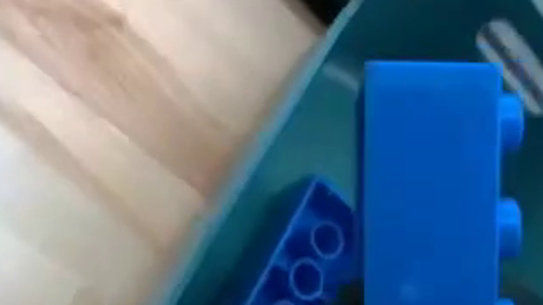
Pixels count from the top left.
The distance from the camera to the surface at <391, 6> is 193 millimetres.
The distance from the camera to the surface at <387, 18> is 198 millimetres.
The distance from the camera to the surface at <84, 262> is 170 millimetres.
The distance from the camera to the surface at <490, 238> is 74 millimetres.
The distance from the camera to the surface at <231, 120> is 209 millimetres.
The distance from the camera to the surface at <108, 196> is 179 millimetres.
